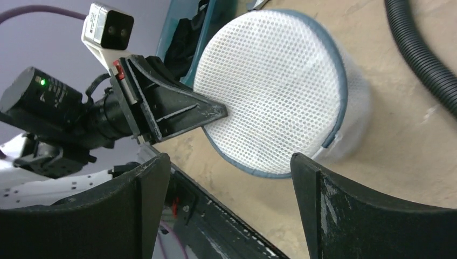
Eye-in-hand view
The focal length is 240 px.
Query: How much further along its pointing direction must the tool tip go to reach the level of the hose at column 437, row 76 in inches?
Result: 4.2
